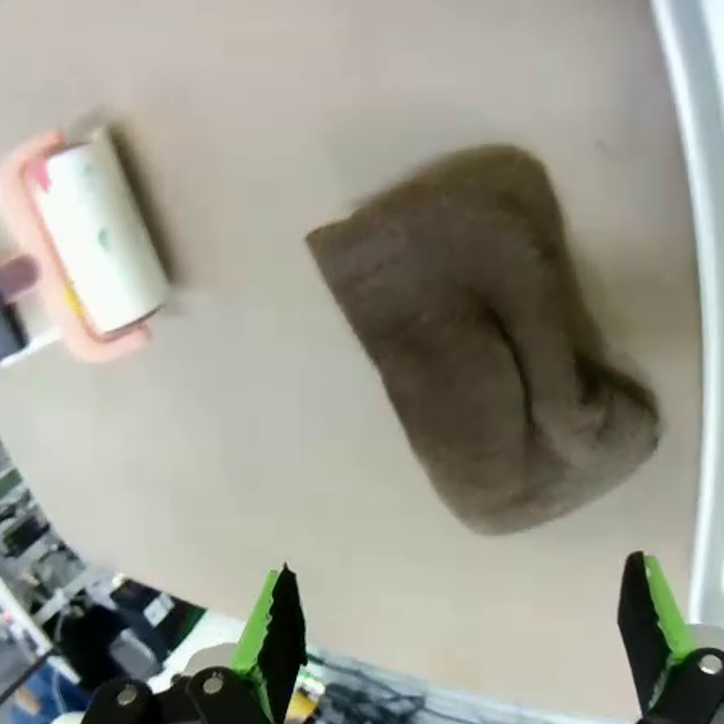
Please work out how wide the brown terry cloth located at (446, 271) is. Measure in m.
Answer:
around 0.086 m
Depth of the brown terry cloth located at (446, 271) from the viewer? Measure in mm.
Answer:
around 218 mm
